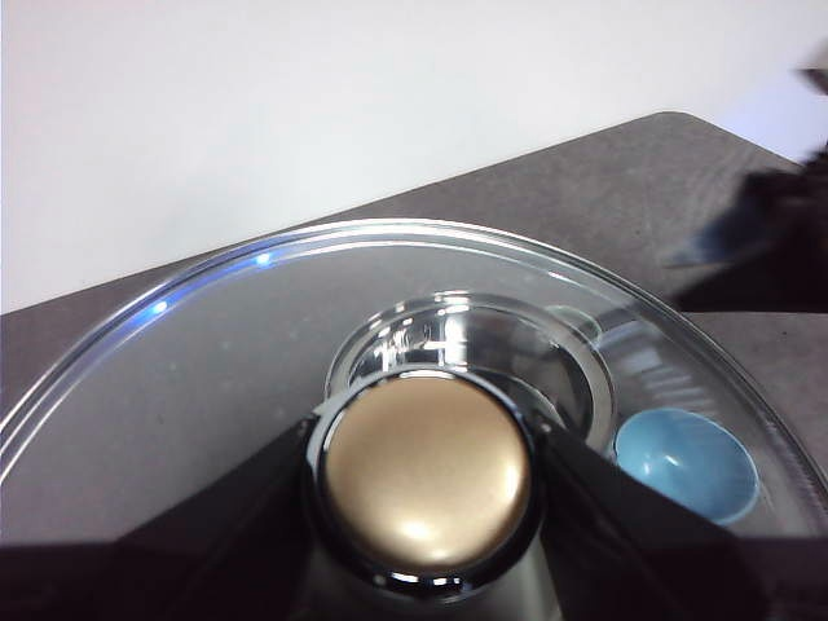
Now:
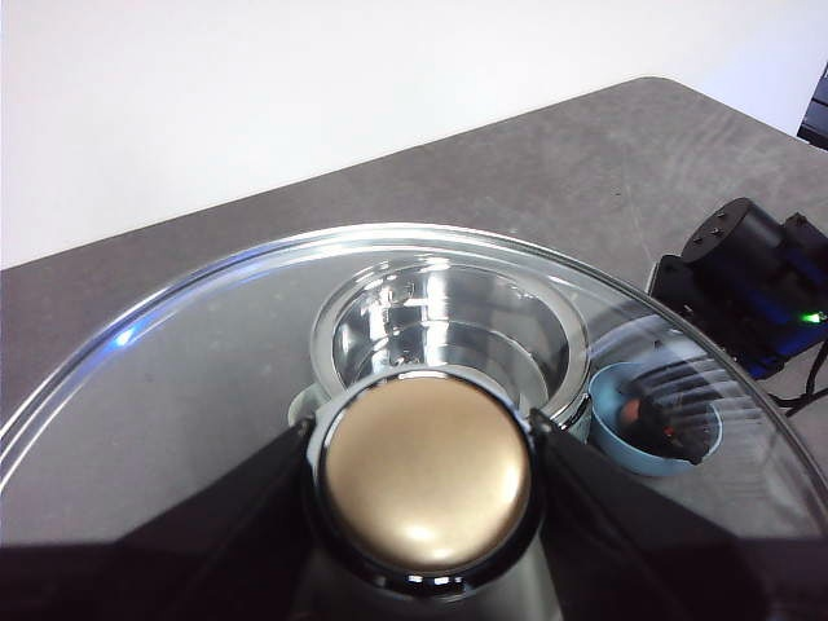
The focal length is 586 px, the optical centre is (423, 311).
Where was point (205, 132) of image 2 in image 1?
[222, 173]
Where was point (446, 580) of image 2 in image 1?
moved
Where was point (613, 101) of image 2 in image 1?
[631, 136]
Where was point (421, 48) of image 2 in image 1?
[437, 87]
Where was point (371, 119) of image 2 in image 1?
[388, 157]
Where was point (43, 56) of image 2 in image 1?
[62, 100]
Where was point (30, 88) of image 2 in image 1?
[48, 132]
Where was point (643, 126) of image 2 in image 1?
[662, 162]
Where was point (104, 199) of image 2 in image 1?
[120, 240]
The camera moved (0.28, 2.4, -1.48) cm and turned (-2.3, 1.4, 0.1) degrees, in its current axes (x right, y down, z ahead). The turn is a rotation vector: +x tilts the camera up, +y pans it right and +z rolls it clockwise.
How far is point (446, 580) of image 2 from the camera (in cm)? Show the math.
Same point in image 1: it moved, so can't triangulate
Depth by eye ≈ 9.2 cm
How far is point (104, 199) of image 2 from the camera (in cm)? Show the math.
Same point in image 1: (120, 240)
Lens distortion: small
Without the rotation = (120, 240) rotated by (2.3, -1.4, -0.1) degrees = (100, 215)
Disparity in y = 215 - 199 = 16 px
Pixels from centre = 215 - 311 = -96 px
Depth = (focal length × move down - pixels from centre × move ahead) / disparity = (586 × 2.4 - (-96) × (-1.48)) / 16 = (1406.4 - 142.08) / 16 = 1264.32 / 16 = 79.0 cm
